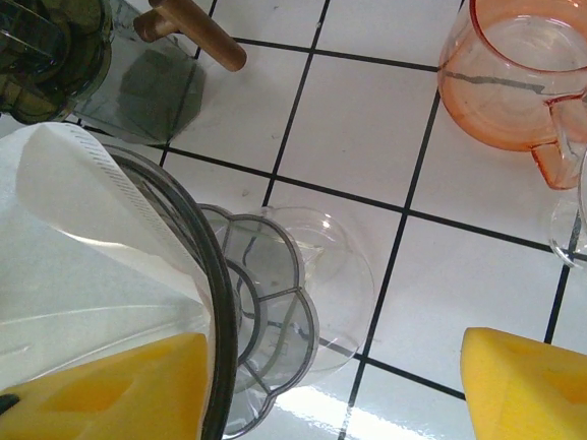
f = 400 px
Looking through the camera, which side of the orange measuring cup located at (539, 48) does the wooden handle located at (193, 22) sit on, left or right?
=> left
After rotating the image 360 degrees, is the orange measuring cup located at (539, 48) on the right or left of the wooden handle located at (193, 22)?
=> right
